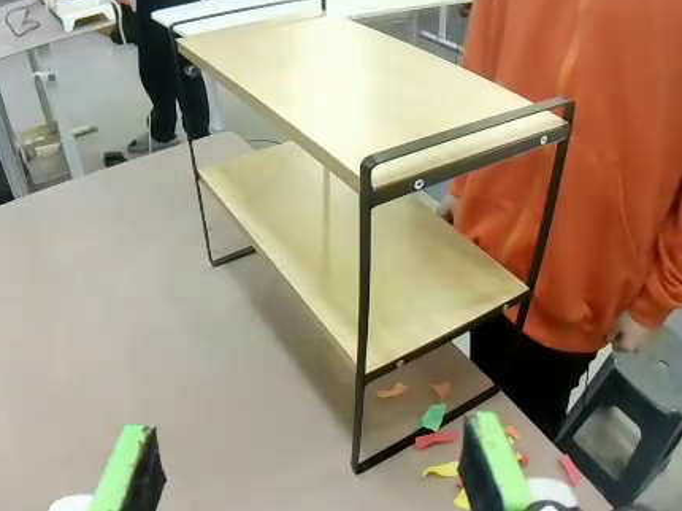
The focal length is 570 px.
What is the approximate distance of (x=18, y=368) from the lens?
2.182ft

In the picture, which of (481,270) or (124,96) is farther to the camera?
(124,96)

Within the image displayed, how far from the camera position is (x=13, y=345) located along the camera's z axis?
0.698m

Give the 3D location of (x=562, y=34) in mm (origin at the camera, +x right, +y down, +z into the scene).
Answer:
(283, -274, 645)

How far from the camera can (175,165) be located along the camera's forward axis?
1.058 m

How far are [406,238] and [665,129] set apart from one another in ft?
1.146

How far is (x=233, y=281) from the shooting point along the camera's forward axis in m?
0.804

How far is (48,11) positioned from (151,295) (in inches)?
80.05

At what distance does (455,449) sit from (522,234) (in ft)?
1.127

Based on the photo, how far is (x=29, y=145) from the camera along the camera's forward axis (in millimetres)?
2728

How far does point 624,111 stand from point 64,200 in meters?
0.929

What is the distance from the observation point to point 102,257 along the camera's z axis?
33.31 inches

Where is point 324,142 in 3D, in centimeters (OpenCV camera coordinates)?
(-1.1, -8.1, 40.3)

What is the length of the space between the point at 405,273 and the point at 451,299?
0.056 m

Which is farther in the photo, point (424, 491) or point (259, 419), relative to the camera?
point (259, 419)

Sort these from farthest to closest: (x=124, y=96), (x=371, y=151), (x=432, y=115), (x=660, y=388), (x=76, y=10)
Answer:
(x=124, y=96) > (x=76, y=10) > (x=660, y=388) > (x=432, y=115) > (x=371, y=151)

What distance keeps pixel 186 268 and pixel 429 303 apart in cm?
42.5

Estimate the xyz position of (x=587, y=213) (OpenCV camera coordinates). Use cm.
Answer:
(32.9, -5.5, 71.1)

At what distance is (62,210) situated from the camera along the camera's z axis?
3.111 ft

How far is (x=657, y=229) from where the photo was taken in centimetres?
69.6

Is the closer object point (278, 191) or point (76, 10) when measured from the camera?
point (278, 191)

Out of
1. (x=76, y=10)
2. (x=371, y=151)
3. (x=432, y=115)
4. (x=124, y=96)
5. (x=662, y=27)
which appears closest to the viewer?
(x=371, y=151)

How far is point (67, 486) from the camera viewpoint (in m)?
0.540
